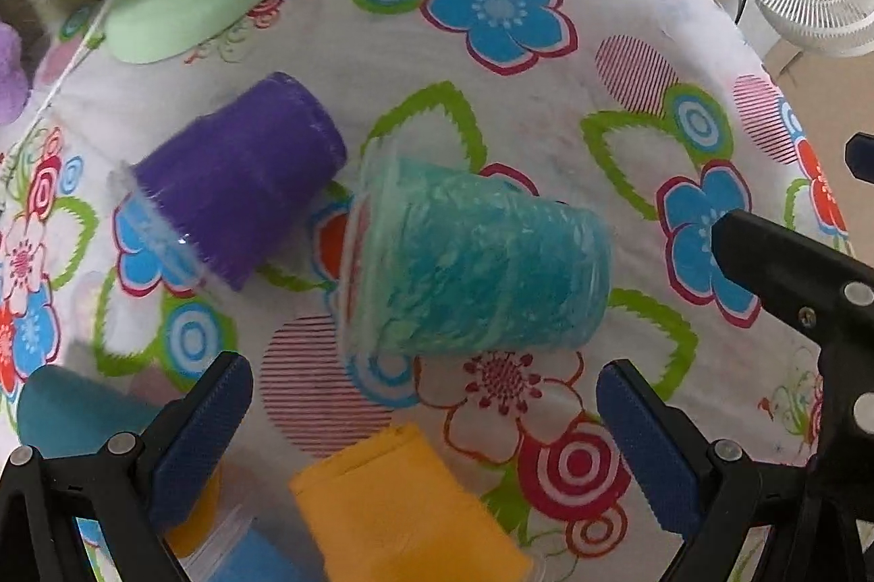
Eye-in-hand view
Which of these two is further from the camera: the flowered tablecloth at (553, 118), the purple cup at (236, 179)? Answer: I'd go with the flowered tablecloth.
How wide does the hand have to open to take the teal cup at (479, 266)? Use meters. A rough figure will do. Answer: 0.05 m wide.
Where along the depth axis is the teal cup at (479, 266), counting from the camera? Use meters. A rough figure will do. Answer: The depth is 0.11 m.
Guess how far the yellow cup at (405, 529) is from the lens. Use meters. A rough figure will do. Answer: I'd say 0.10 m.
